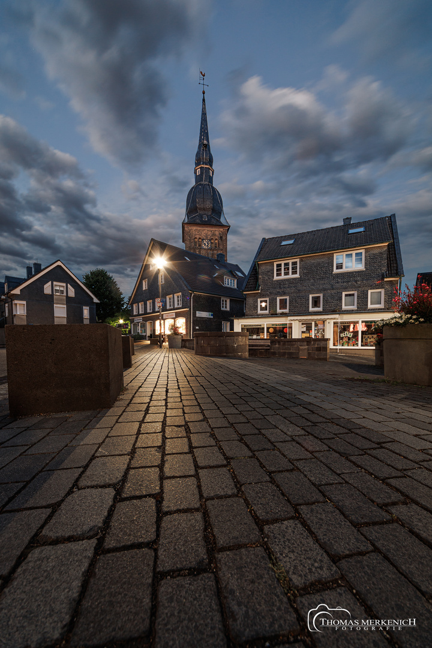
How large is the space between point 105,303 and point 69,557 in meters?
42.3

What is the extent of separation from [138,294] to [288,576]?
3611cm

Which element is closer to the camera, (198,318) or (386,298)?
(386,298)

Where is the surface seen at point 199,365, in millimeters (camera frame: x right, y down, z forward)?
(-535, 1332, 8414)

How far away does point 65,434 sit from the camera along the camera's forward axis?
8.53 feet

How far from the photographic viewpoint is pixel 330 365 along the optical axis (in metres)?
9.89

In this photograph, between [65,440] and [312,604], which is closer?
[312,604]

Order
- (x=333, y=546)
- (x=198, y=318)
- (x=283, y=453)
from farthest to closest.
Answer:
(x=198, y=318)
(x=283, y=453)
(x=333, y=546)

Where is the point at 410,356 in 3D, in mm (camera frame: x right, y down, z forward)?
(4013, 676, 5367)

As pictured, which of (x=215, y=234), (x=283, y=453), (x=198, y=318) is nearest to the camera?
(x=283, y=453)

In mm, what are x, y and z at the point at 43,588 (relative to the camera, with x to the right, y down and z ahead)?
(-681, 1044, 1025)

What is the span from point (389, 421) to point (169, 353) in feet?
37.9

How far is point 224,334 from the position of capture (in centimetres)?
1188

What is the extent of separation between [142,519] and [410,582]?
4.08 ft

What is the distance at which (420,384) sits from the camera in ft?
17.2

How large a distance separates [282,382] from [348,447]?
319 centimetres

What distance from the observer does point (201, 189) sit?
54625 mm

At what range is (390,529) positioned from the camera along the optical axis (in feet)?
4.43

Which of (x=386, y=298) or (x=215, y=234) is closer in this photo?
(x=386, y=298)

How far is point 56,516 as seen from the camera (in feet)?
4.72

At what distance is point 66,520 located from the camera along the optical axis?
141 centimetres

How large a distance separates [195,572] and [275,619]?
34 cm

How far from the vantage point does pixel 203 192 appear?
178ft
